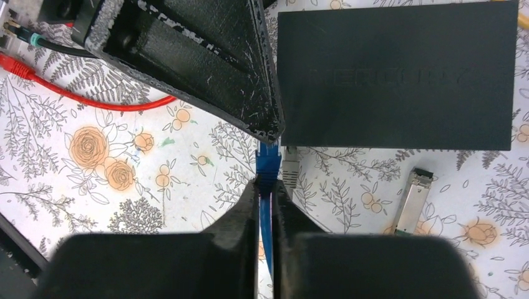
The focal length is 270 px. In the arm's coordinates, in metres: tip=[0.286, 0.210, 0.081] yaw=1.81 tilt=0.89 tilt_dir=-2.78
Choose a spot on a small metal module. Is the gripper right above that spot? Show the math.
Small metal module: pixel (421, 177)
Spot straight below the gripper: (280, 175)
Offset right in the image ≈ 0.106 m
Offset up in the image ≈ 0.000 m
Image right, in the arm's axes = (cos(yaw), sin(yaw)) = (cos(1.81), sin(1.81)) = (-0.237, 0.972)
Image up, in the arm's axes = (-sin(yaw), cos(yaw)) = (-0.972, -0.237)
Move = offset right × image right + offset up × image up = 0.106 × (-0.237, 0.972) + 0.000 × (-0.972, -0.237) = (-0.025, 0.103) m
New position = tip + move = (0.286, 0.210) + (-0.025, 0.103) = (0.261, 0.313) m
Length of the move = √((-0.025)² + 0.103²) = 0.106 m
Lined up (within 0.02 m)? 0.106 ≥ 0.02, so no
